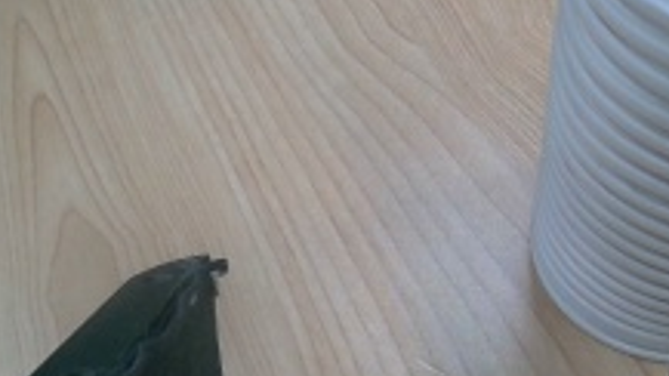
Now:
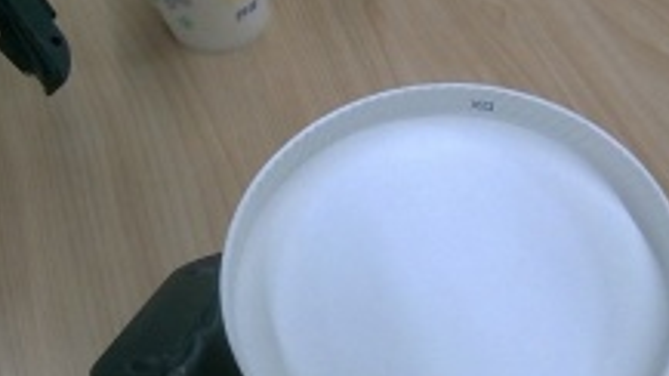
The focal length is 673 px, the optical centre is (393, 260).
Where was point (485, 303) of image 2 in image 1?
out of view
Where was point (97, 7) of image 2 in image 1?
out of view
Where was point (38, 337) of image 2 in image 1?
[133, 126]
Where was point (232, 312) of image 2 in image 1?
moved
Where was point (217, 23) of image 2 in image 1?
out of view
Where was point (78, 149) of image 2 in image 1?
out of view
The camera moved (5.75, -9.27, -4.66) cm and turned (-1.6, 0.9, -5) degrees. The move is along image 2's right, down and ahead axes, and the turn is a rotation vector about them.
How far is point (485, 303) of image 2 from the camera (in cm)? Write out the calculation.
Same point in image 1: out of view, so can't triangulate
Estimated depth ≈ 7.9 cm
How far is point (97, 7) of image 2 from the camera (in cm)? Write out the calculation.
Same point in image 1: out of view, so can't triangulate
Estimated depth ≈ 37.2 cm
